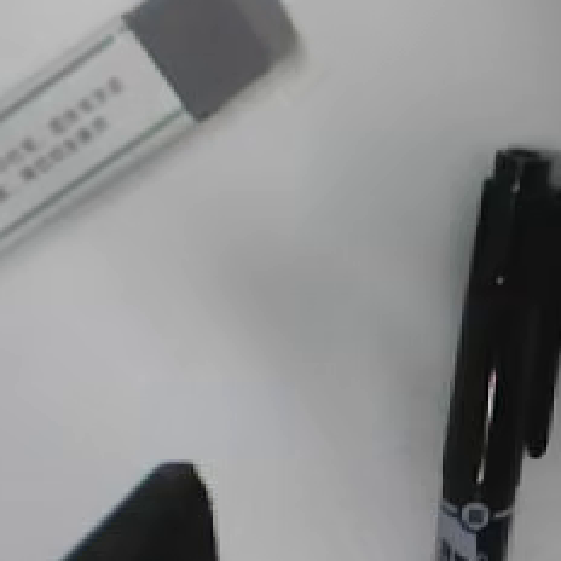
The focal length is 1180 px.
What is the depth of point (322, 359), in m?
0.17
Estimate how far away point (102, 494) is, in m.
0.17
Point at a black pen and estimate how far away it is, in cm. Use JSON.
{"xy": [523, 257], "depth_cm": 15.4}
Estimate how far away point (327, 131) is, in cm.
15.8
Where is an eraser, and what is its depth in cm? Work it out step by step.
Position in the image: (151, 76)
Endpoints: (28, 80), (101, 188)
Span in pixels = √((101 - 28)² + (188 - 80)²) = 130 px
Real span ≈ 1.6 cm
Distance from the camera = focal length · real span / span in pixels = 1180 · 1.6 / 130 = 14.5 cm
